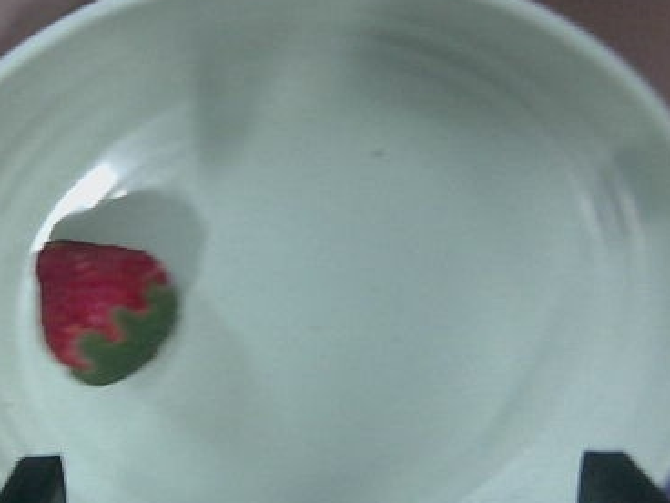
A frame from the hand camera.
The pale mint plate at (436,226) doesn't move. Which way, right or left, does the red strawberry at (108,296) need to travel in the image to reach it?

Right.

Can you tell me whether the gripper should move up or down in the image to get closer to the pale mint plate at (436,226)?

Up.

